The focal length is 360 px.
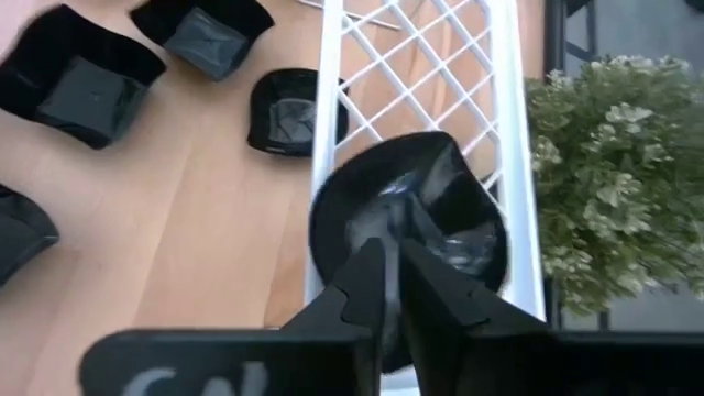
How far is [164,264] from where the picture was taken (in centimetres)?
27.5

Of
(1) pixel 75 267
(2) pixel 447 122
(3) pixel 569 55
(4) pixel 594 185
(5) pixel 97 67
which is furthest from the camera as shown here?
(3) pixel 569 55

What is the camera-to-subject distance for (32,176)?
25.6cm

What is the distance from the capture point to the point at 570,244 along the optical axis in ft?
0.761

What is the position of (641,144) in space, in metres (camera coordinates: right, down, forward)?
(0.176, -0.033, 0.214)

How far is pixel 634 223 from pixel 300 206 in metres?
0.243

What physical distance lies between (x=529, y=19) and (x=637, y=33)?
245.7 cm

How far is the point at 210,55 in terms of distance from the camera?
1.029ft

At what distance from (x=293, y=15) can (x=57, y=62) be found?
20.6 centimetres

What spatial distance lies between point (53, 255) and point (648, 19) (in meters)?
3.197

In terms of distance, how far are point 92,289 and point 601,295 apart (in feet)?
1.179

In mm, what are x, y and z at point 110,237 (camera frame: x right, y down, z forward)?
(-181, 29, 266)

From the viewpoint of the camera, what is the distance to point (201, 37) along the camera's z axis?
0.318m

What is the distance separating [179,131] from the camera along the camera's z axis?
0.301 m

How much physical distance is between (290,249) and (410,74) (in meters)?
0.235

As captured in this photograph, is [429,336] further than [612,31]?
No

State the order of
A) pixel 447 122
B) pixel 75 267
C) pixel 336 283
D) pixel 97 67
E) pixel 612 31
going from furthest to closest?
pixel 612 31 > pixel 447 122 > pixel 97 67 > pixel 75 267 > pixel 336 283

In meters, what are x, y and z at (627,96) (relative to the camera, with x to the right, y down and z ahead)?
(0.171, -0.064, 0.219)

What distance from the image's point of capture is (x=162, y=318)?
0.267 m

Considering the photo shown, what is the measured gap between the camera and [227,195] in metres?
0.304

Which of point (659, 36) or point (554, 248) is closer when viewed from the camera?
point (554, 248)

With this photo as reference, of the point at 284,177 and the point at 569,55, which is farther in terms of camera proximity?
the point at 569,55

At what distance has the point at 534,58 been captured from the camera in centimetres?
46.9
